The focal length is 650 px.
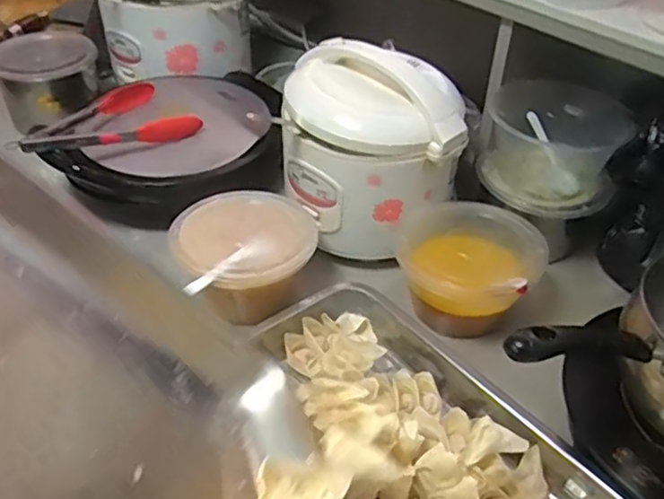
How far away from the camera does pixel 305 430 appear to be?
1.775 ft

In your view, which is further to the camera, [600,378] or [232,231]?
[232,231]

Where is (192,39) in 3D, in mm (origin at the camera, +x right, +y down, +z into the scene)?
(-225, -338, 1040)

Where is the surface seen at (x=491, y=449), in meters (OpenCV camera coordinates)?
(0.147, 0.185, 0.596)

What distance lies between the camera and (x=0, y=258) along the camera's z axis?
43.1cm

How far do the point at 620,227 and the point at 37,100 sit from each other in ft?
2.886

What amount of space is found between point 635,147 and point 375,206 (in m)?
0.307

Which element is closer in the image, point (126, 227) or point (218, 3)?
point (126, 227)

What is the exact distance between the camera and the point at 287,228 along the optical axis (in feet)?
2.557

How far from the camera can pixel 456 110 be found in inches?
30.40

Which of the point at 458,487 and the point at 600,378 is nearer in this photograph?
the point at 458,487

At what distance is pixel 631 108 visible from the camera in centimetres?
76.5

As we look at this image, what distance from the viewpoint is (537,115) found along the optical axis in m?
0.847

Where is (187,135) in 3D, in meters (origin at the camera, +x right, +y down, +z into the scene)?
(-0.200, -0.159, 0.895)

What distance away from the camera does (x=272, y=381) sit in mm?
557

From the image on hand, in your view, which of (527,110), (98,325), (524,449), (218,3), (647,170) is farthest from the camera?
(218,3)

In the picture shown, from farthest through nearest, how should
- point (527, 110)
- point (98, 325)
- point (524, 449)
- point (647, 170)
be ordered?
point (527, 110)
point (647, 170)
point (524, 449)
point (98, 325)

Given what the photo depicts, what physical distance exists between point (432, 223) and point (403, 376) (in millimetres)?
217

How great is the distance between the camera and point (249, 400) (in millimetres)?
550

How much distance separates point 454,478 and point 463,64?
99.3cm

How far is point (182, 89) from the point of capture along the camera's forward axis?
1027 mm

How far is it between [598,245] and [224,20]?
2.233 feet

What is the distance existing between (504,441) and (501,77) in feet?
1.478
